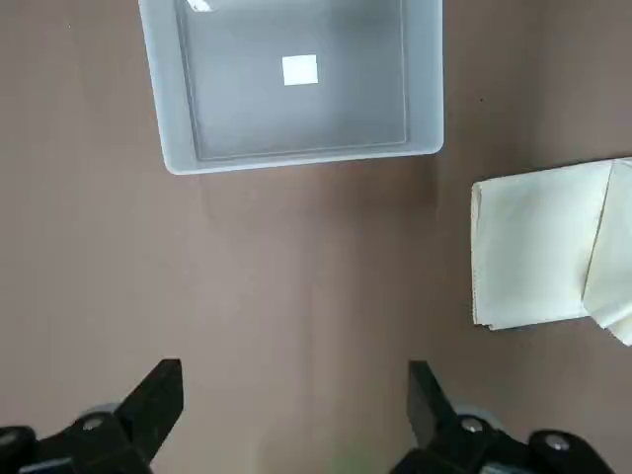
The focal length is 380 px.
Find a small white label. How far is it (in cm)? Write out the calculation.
Location: (299, 68)
Edge pixels: (283, 71), (317, 68)
Span in pixels = √((317 - 283)² + (71 - 68)²) = 34 px
Physical span ≈ 4.5 cm
Distance from the camera = focal length × physical span / span in pixels = 380 × 4.5 / 34 = 50.3 cm
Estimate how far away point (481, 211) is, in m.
0.558
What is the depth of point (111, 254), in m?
0.555
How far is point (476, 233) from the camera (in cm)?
56.9
